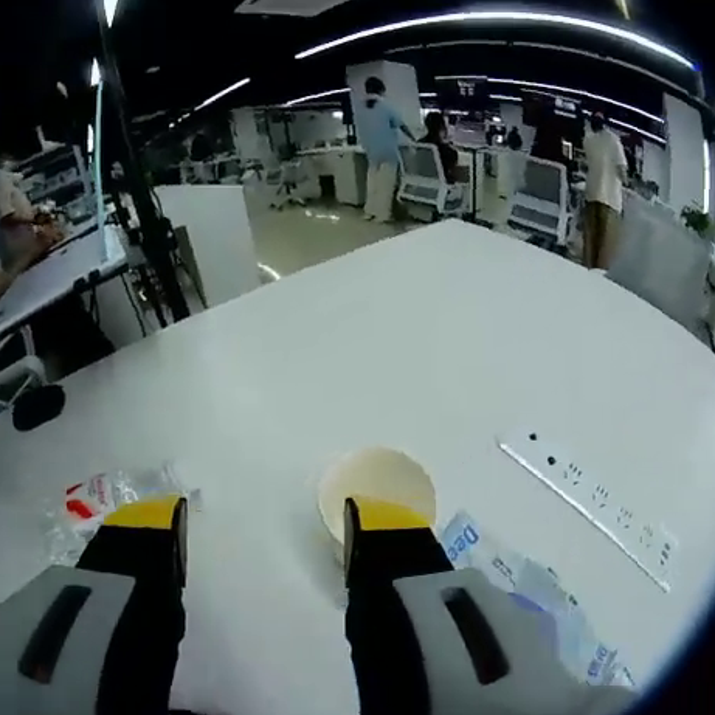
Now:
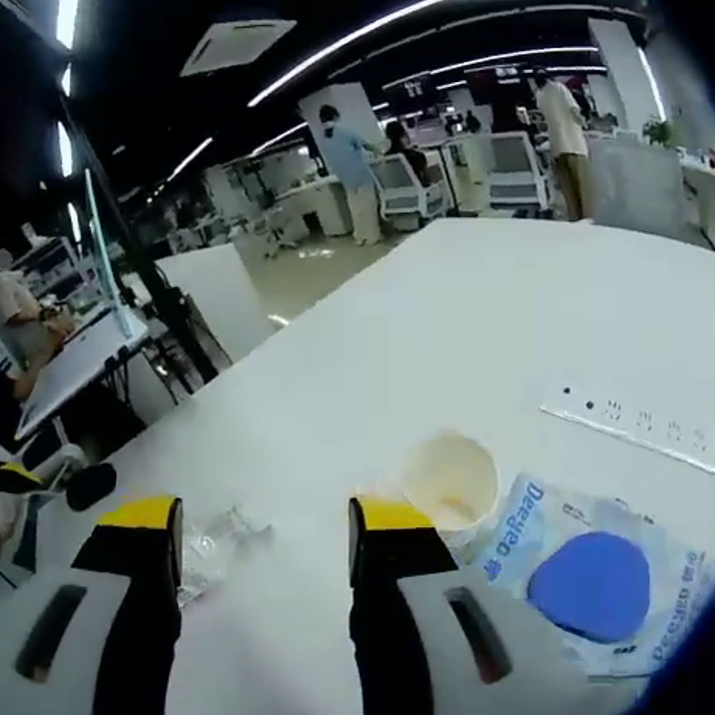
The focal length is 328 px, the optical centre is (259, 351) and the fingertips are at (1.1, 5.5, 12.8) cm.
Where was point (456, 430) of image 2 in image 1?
[401, 450]
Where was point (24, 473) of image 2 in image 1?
out of view
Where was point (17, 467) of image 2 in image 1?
out of view
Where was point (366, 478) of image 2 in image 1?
[306, 470]
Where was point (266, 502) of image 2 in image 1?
[199, 467]
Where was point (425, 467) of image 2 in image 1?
[362, 485]
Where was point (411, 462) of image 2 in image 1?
[347, 470]
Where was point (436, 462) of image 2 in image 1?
[374, 477]
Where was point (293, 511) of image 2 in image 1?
[226, 484]
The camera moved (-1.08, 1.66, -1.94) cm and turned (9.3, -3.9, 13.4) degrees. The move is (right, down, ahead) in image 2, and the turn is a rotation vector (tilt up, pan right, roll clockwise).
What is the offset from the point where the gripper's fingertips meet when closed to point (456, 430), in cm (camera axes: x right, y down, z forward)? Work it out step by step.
In image 1: (401, 450)
Lens distortion: too large to triangulate
Estimated depth ~ 26.4 cm
Right of the camera ~ 18.8 cm
Down from the camera ~ 7.5 cm
From the fingertips = (right, down, depth) - fingertips = (18.8, 7.5, 26.4) - (1.1, 5.5, 12.8) = (17.7, 2.0, 13.6) cm
Would closing now pinch that exact spot? no
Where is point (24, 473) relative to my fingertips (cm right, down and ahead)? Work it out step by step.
In image 1: out of view, so can't triangulate
Estimated depth ~ 22.7 cm
Right of the camera ~ -21.5 cm
Down from the camera ~ 11.2 cm
From the fingertips = (right, down, depth) - fingertips = (-21.5, 11.2, 22.7) - (1.1, 5.5, 12.8) = (-22.6, 5.7, 9.9) cm
Would closing now pinch that exact spot? no
